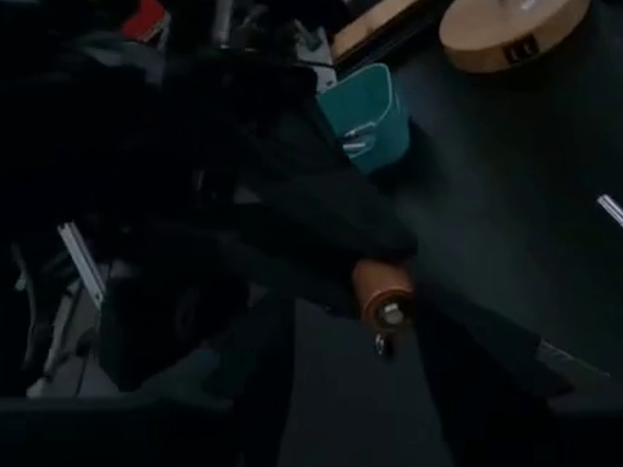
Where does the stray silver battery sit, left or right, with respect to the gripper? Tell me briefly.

Right.

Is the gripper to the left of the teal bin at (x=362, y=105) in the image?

yep

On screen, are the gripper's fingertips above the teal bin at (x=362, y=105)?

Nope.

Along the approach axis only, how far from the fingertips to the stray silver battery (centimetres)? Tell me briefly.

18.9 centimeters.

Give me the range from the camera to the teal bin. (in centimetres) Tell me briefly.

Close to 51.6 centimeters.

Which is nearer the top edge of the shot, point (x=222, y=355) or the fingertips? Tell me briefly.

The fingertips are closer to the top edge than point (x=222, y=355).

